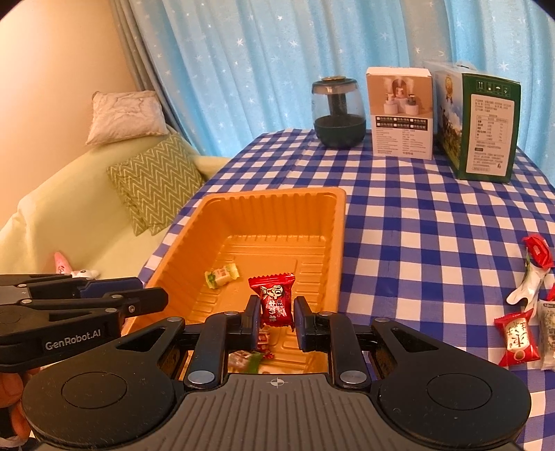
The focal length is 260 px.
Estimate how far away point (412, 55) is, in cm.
47.9
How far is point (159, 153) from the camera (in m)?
1.11
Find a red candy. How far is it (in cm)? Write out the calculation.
Position in the image: (274, 302)
Endpoints: (270, 326), (272, 274)
Size in pixels = √((272 − 270)² + (326 − 274)²) = 52 px
Physical size ≈ 3.1 cm
Depth = focal length × physical size ÷ size in pixels = 260 × 3.1 ÷ 52 = 15.5 cm
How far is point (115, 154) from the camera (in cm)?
105.2
